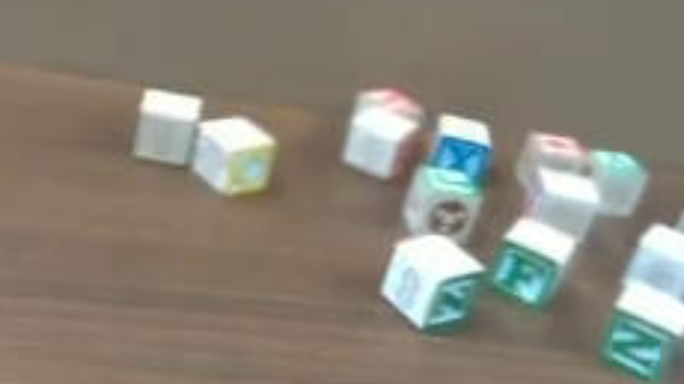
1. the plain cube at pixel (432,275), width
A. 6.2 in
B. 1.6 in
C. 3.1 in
B
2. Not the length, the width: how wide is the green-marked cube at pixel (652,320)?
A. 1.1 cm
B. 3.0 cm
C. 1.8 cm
B
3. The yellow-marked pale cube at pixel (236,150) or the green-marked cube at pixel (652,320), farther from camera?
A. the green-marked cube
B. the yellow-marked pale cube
B
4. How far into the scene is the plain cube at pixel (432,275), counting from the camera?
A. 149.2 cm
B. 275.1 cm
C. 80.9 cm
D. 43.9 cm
D
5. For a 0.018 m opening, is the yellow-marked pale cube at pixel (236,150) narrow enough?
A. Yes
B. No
B
